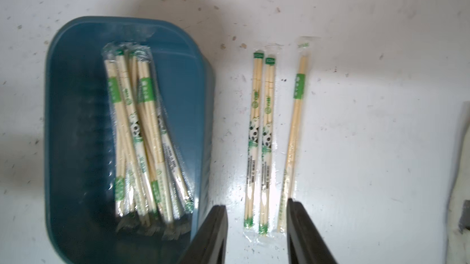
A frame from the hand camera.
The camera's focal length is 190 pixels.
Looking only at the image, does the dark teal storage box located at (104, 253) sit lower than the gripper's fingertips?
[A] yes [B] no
[A] yes
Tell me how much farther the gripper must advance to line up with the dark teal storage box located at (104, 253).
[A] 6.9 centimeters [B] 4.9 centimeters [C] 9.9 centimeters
[A] 6.9 centimeters
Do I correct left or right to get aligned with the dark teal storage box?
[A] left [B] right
[A] left
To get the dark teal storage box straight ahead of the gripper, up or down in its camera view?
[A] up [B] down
[B] down
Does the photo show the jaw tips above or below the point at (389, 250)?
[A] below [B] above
[B] above
